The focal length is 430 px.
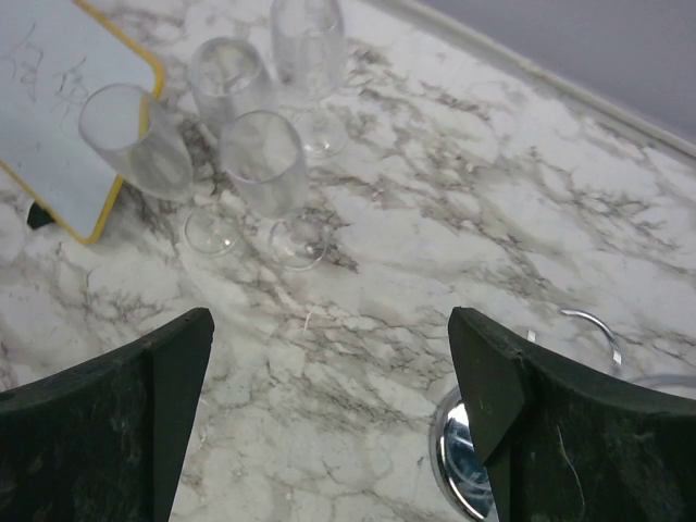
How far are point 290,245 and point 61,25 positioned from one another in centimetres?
30.8

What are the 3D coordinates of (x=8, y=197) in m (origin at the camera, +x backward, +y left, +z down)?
(-0.497, 0.402, -0.077)

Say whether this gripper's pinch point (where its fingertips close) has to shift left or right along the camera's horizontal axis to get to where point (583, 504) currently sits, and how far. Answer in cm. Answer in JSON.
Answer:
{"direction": "right", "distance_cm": 4.7}

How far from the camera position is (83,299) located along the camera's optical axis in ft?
1.518

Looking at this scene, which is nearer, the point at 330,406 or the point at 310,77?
the point at 310,77

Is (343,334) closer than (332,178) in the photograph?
Yes

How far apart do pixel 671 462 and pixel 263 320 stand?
16.73 inches

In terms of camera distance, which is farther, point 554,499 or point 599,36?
point 599,36

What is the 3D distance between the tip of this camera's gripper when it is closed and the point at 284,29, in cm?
29.1

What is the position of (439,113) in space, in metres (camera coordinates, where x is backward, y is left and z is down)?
(-0.527, -0.111, -0.184)

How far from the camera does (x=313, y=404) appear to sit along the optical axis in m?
0.432

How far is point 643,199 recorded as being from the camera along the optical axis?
0.495 m

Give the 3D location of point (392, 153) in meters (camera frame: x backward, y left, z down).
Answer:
(-0.511, -0.050, -0.130)

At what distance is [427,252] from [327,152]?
0.168 meters

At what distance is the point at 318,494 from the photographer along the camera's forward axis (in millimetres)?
409

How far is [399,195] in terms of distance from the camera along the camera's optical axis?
1.628ft

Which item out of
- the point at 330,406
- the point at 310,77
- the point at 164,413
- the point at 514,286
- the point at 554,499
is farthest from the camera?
the point at 514,286

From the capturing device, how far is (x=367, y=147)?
0.514 m

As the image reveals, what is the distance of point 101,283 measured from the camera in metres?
0.468

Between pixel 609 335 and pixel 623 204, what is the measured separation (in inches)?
6.16

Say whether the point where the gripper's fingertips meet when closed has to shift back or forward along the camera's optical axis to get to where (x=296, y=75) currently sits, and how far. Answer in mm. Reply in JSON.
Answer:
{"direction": "forward", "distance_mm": 232}

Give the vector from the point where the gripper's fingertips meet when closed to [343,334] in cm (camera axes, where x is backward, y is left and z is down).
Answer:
(-30.2, 0.0, 5.7)

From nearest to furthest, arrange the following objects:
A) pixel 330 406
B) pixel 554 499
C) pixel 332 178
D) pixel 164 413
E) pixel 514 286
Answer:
pixel 554 499 → pixel 164 413 → pixel 330 406 → pixel 514 286 → pixel 332 178

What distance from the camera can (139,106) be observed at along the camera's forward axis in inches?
11.63

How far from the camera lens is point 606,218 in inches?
19.21

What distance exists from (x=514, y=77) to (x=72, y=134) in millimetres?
518

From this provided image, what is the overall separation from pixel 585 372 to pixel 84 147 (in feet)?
1.600
